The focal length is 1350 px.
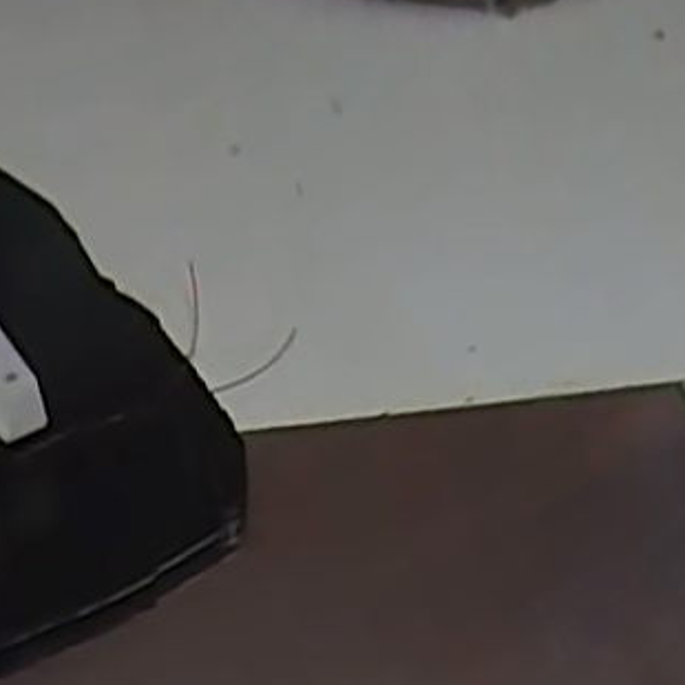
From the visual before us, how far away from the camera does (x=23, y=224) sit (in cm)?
47.1

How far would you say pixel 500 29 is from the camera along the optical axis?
0.635 meters

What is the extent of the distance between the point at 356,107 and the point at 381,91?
0.047 ft

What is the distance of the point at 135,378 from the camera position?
16.17 inches

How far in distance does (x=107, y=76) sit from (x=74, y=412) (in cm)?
47.0

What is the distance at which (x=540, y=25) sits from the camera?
2.115 feet

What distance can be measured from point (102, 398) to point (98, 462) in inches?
0.80

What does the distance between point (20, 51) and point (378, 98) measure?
295mm

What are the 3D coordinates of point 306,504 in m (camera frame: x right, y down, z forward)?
(-0.011, 0.047, 0.389)

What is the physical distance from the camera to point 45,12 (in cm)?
76.4

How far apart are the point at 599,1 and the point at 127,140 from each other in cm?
34.2

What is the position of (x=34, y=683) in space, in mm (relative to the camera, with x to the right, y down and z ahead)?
(-81, 89, 341)

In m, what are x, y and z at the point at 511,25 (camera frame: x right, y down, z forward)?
(0.076, -0.143, 0.641)

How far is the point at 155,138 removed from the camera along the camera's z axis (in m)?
0.906

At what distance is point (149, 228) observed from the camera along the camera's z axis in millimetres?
953

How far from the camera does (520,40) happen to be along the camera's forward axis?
63.4cm

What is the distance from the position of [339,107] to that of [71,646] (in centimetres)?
29.1

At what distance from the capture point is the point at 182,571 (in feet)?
1.202
